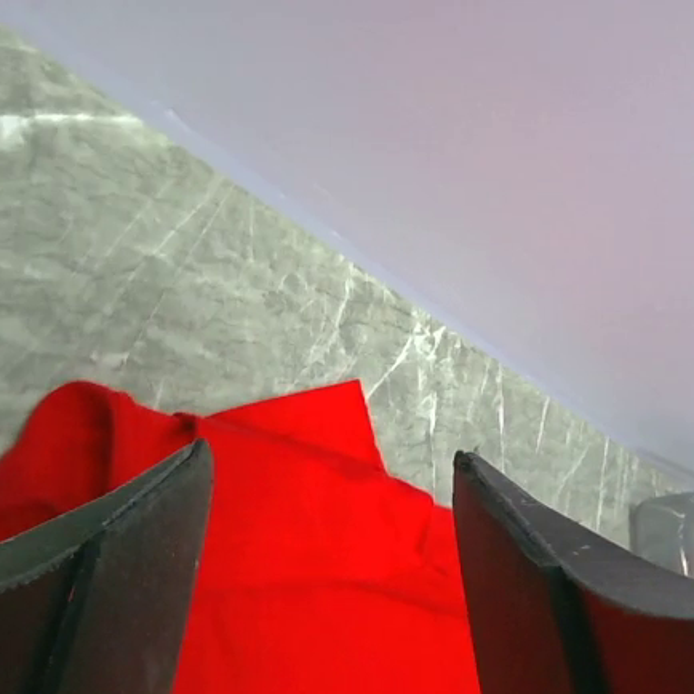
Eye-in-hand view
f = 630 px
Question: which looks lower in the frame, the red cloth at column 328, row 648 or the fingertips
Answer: The red cloth at column 328, row 648.

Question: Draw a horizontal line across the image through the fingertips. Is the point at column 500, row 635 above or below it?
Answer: Below.

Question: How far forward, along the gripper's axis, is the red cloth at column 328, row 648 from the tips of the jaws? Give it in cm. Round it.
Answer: Around 3 centimetres.

